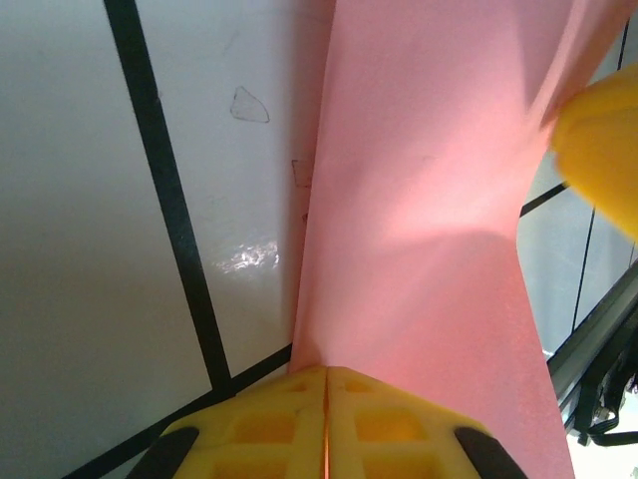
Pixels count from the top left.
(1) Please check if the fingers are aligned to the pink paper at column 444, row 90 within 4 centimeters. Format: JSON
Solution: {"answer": false}
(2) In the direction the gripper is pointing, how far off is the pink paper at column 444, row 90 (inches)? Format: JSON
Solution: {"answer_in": 1.2}
